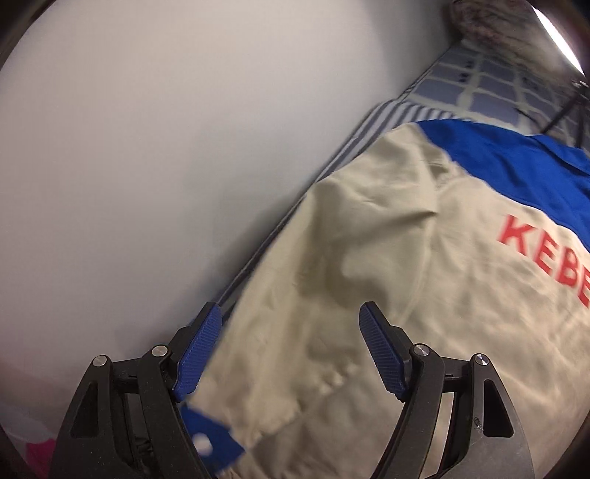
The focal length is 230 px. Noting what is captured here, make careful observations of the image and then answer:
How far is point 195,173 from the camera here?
0.252m

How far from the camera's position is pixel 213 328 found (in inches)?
3.77

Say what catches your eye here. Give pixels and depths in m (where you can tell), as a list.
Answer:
- jacket [424, 295]: 0.194 m
- pale wall [166, 128]: 0.201 m
- blue checked cover [491, 80]
- blue yoke [524, 165]

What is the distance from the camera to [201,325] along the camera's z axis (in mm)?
86

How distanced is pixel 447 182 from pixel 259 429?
1.257ft

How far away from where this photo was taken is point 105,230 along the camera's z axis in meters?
0.206

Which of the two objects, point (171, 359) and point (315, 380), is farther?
point (315, 380)

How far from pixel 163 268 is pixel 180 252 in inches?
1.35

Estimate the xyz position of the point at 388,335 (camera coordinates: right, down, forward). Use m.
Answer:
(0.040, 0.035, 0.077)

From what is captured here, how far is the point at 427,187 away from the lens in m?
0.226

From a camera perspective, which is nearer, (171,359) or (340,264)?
(171,359)

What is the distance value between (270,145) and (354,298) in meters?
0.228

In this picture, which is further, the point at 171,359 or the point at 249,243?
the point at 249,243

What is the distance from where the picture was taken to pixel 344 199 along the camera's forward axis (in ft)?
0.795

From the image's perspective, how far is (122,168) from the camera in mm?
190

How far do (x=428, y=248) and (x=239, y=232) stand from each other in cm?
25.8

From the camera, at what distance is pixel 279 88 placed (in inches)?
10.04

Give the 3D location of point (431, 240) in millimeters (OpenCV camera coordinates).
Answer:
(159, -5, 213)
